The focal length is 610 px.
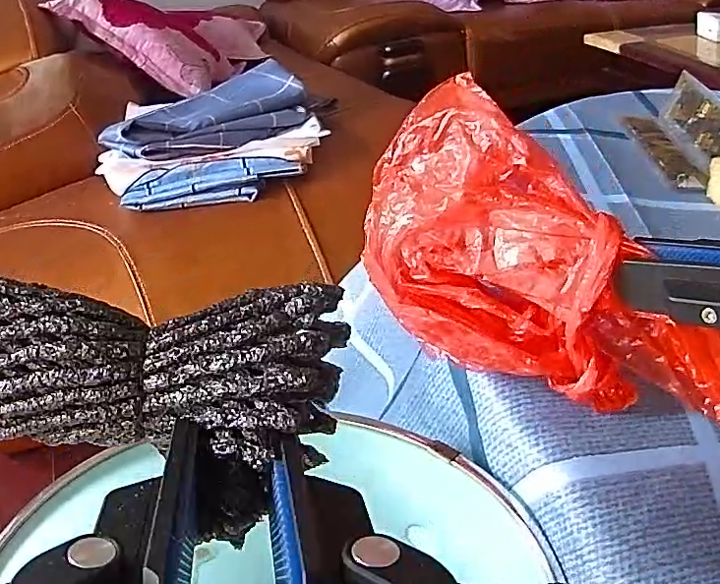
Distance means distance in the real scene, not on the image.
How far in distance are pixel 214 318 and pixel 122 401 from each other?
2.6 cm

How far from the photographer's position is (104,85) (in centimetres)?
115.6

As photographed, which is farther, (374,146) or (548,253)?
(374,146)

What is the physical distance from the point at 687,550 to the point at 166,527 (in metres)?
0.17

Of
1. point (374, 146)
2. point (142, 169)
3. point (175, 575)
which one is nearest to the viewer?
point (175, 575)

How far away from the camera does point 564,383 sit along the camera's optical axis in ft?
0.71

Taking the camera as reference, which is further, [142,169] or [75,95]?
[75,95]

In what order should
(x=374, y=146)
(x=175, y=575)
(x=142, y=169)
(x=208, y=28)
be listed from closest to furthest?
(x=175, y=575), (x=142, y=169), (x=374, y=146), (x=208, y=28)

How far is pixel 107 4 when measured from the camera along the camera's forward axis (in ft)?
4.15

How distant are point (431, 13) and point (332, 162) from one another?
1.14 meters

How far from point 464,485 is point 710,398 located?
0.337 ft

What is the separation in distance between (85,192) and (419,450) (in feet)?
2.95

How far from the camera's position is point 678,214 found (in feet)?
1.15

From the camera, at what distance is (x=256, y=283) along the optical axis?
820 mm

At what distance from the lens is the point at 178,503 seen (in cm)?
8.7

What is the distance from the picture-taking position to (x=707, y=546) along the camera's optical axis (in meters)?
0.17

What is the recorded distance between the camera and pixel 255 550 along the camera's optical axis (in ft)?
1.01

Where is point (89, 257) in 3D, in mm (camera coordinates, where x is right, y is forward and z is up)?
(-394, 825, 52)

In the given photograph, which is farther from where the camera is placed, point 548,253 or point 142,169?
point 142,169

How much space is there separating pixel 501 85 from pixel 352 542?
2.06m

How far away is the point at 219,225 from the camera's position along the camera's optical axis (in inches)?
34.23

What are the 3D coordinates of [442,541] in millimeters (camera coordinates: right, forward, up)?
(40, 255, -110)

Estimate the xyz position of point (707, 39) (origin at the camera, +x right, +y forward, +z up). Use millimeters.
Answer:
(1017, 1398, 679)
